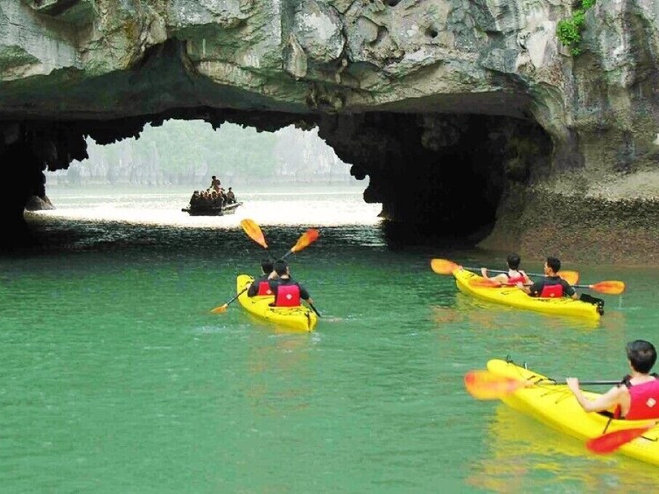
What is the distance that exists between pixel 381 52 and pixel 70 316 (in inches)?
268

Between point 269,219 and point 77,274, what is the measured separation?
1870 centimetres

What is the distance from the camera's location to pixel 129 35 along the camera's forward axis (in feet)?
51.7

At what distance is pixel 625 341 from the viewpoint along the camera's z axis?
1068 centimetres

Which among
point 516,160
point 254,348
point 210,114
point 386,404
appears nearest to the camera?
point 386,404

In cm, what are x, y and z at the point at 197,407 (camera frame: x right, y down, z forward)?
(-104, 127, 808)

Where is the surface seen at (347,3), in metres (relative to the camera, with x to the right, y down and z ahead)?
(0.29, -3.83, 16.08)

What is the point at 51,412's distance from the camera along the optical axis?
26.1ft

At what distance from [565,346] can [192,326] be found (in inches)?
166

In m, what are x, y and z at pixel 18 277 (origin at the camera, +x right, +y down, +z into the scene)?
(-4.92, 0.49, 16.30)

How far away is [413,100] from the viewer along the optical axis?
691 inches

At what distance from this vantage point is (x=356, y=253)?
2027 cm

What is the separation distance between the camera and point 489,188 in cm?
2359

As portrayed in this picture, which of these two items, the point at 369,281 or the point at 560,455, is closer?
the point at 560,455

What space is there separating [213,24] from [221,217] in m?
20.7

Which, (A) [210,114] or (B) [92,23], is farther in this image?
(A) [210,114]

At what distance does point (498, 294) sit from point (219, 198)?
955 inches

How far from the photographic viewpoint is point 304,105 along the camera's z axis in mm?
18141

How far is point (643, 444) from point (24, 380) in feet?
17.4

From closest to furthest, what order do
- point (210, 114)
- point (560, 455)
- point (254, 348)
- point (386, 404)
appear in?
point (560, 455), point (386, 404), point (254, 348), point (210, 114)

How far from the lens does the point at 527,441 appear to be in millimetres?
7171

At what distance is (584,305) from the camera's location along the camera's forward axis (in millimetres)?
11937
